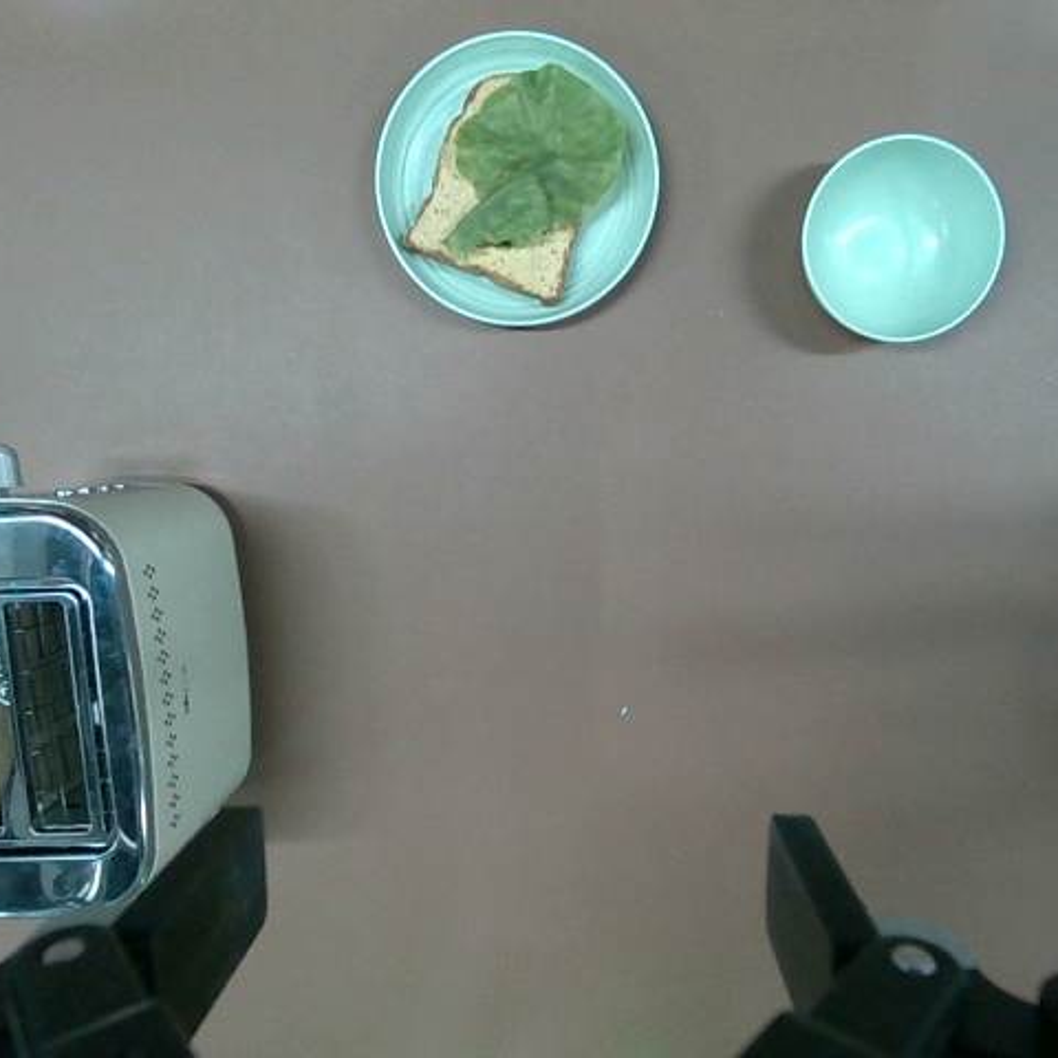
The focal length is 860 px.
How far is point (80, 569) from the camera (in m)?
0.480
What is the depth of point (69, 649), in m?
0.488
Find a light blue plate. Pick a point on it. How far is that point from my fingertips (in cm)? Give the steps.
Where the fingertips would meet: at (517, 861), depth ≈ 16.4 cm
Light blue plate: at (611, 243), depth ≈ 61.1 cm
Forward = object depth − fingertip depth = 61.1 − 16.4 = 44.7 cm
Right of the fingertips ≈ 3.9 cm
Down from the fingertips ≈ -27.4 cm
Straight-line distance = √(forward² + right² + down²) = √(44.7² + 3.9² + (-27.4)²) = 52.6 cm
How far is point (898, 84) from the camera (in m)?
0.606
